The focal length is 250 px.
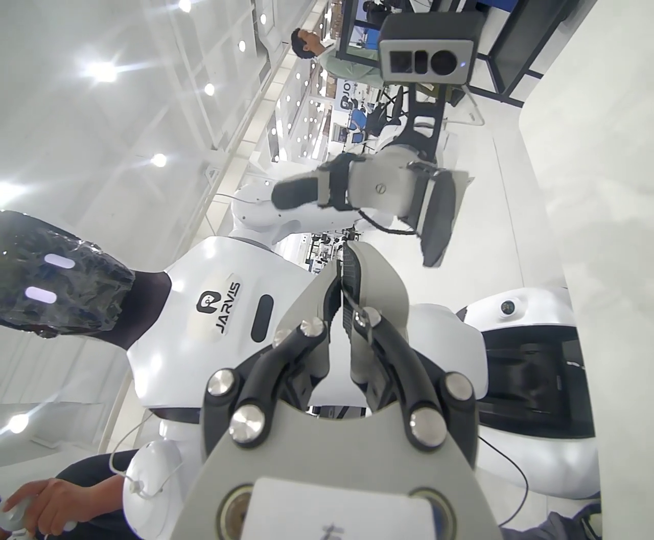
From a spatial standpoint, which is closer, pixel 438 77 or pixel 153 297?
pixel 438 77

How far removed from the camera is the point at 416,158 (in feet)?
0.691

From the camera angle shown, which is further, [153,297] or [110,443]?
[110,443]

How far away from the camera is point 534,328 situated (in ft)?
2.204

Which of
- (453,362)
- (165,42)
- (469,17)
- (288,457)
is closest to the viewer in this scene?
(288,457)

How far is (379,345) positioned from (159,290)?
0.409 meters

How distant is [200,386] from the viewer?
310 mm

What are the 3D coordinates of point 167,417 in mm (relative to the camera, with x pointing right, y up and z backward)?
(-240, -230, -330)

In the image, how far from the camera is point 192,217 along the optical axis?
426.2cm

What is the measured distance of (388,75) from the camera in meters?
0.180

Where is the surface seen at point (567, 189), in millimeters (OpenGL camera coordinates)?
(344, 101, -344)

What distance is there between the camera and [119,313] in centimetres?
35.1

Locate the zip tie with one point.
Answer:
[353,302]

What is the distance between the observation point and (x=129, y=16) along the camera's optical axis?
8.056 feet

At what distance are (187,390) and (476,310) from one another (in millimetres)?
942

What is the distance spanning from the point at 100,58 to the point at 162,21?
3.613 ft

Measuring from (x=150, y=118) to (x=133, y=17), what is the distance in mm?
1132

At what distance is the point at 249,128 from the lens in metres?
5.070
